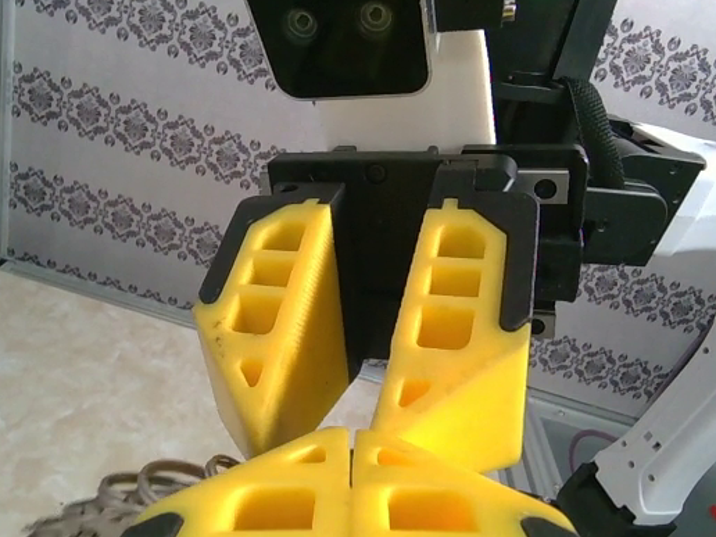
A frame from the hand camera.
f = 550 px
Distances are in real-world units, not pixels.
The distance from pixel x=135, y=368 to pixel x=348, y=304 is 53.3 cm.
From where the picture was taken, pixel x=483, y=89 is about 14.9 cm away.
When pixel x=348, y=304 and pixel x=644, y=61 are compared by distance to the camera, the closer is pixel x=348, y=304.
